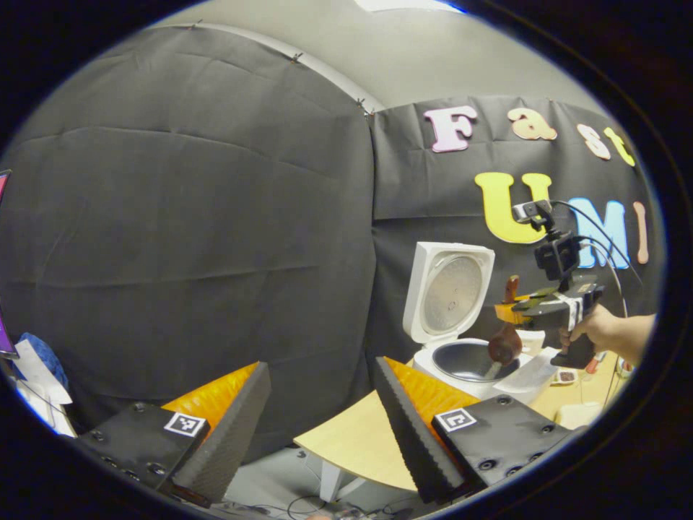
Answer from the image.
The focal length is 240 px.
* **depth reading for point (307, 220) (centimeters):** 81.4
* **depth reading for point (188, 154) (centimeters):** 43.1
* **depth reading for point (421, 296) (centimeters):** 45.8
* **depth reading for point (411, 267) (centimeters):** 104.4
* **depth reading for point (419, 228) (centimeters):** 101.7
